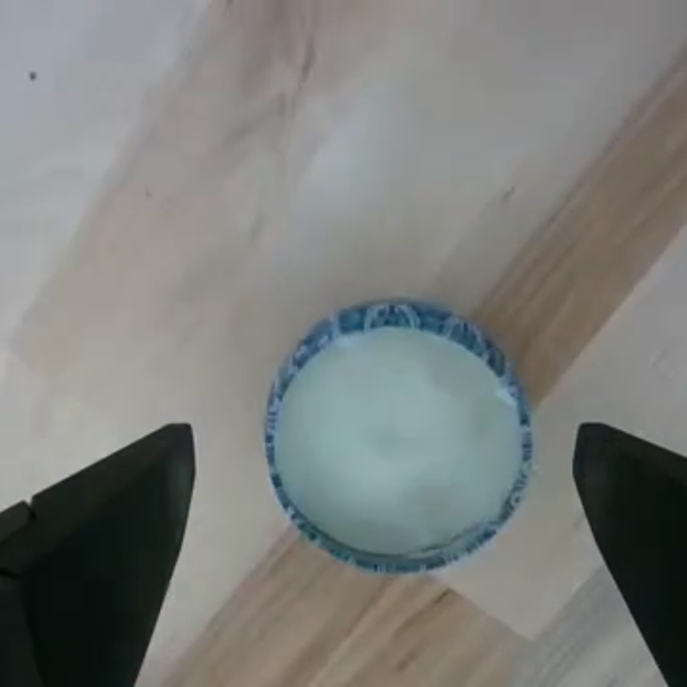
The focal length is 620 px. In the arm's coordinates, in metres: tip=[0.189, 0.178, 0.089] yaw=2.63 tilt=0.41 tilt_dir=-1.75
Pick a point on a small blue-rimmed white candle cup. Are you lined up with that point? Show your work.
Small blue-rimmed white candle cup: pixel (397, 437)
Going straight down, the gripper lands at: (398, 438)
Offset right in the picture ≈ -0.001 m
Offset up in the picture ≈ 0.000 m
Picture right, in the arm's axes = (cos(yaw), sin(yaw)) = (cos(2.63), sin(2.63)) = (-0.872, 0.490)
Picture up, in the arm's axes = (-sin(yaw), cos(yaw)) = (-0.490, -0.872)
Move = offset right * picture right + offset up * picture up = -0.001 * (-0.872, 0.490) + 0.000 * (-0.490, -0.872) = (0.001, 0.000) m
New position = tip + move = (0.189, 0.178) + (0.001, 0.000) = (0.190, 0.178) m
Length of the move = sqrt(0.001^2 + 0.000^2) = 0.001 m
Lined up (within 0.02 m)? 0.001 < 0.02, so yes
